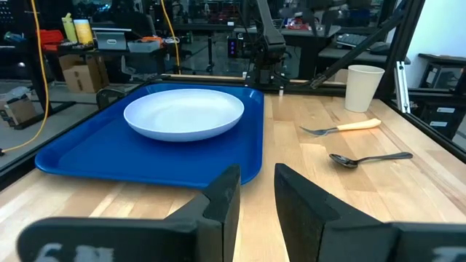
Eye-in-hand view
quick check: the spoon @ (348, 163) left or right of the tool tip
right
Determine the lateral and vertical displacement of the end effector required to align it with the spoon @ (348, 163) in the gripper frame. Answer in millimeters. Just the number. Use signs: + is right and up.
(174, -121)
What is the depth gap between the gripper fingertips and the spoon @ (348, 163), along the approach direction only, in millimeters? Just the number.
247
